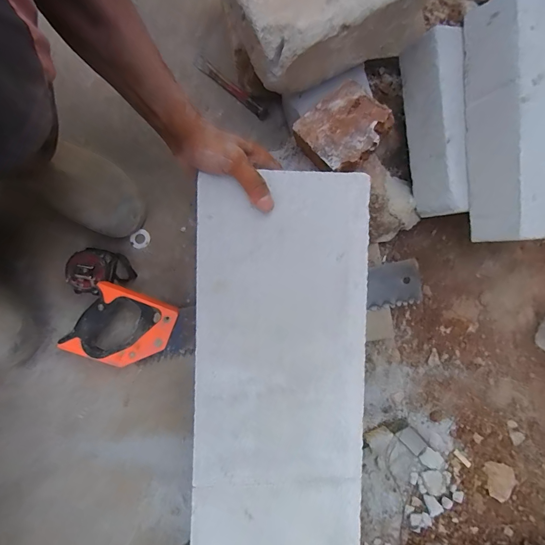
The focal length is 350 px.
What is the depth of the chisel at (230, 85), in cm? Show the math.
Edges: (196, 60), (266, 117)
Actual size ~ 14.9 cm
Apparent size = sqrt((266 - 196)**2 + (117 - 60)**2) = 90 px
Depth = focal length * actual size / apparent size = 350 * 14.9 / 90 = 57.9 cm
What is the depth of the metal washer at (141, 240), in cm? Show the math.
Edges: (131, 245), (149, 234)
Actual size ~ 3.4 cm
Apparent size = sqrt((149 - 131)**2 + (245 - 234)**2) = 21 px
Depth = focal length * actual size / apparent size = 350 * 3.4 / 21 = 56.7 cm
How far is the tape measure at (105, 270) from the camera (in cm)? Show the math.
Edges: (64, 273), (137, 273)
Actual size ~ 11.0 cm
Apparent size = 137 - 64 = 73 px
Depth = focal length * actual size / apparent size = 350 * 11.0 / 73 = 52.7 cm
